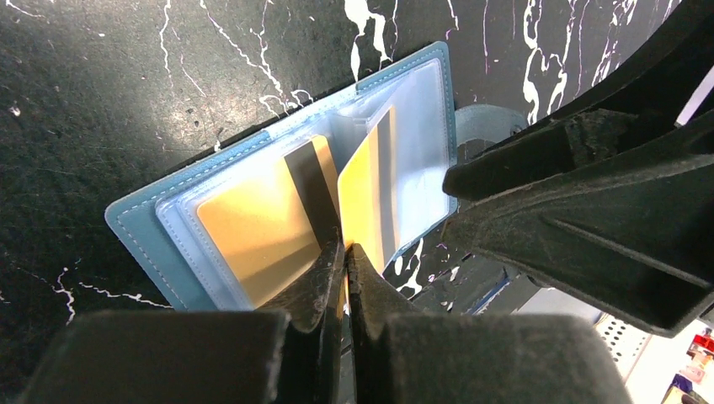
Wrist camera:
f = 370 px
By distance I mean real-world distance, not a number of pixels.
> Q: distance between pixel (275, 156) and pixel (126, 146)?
4.7cm.
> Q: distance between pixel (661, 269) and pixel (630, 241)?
1.2cm.
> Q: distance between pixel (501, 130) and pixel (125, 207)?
21.3cm.
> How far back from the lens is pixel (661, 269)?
11.3cm.
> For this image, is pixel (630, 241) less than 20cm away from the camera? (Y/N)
Y.
